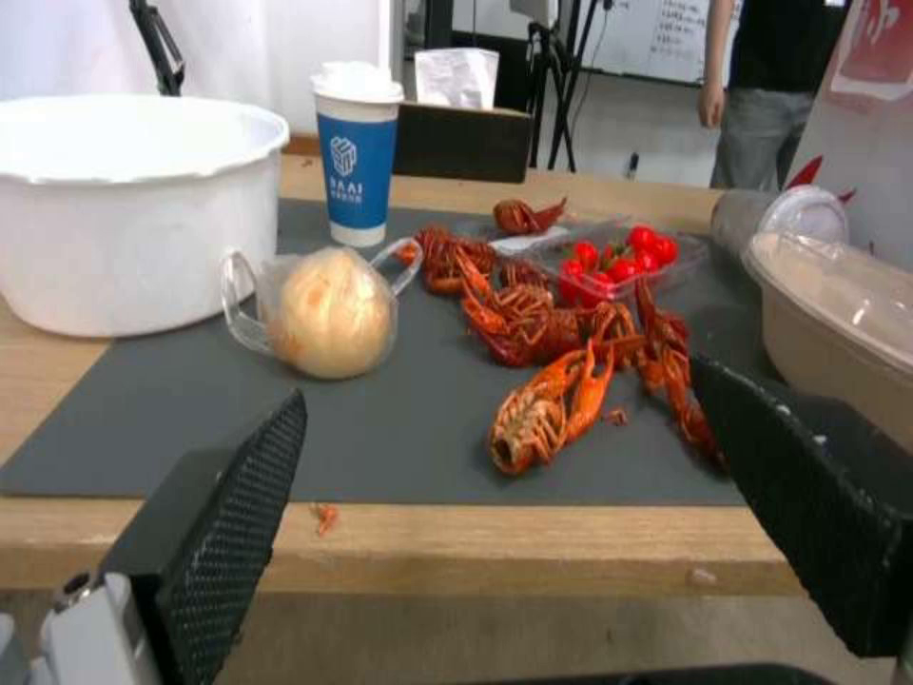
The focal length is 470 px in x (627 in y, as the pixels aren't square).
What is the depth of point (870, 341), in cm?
27.2
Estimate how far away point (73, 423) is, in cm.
25.5
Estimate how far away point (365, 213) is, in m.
0.46
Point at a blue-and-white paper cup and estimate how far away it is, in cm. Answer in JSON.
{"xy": [357, 96], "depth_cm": 40.4}
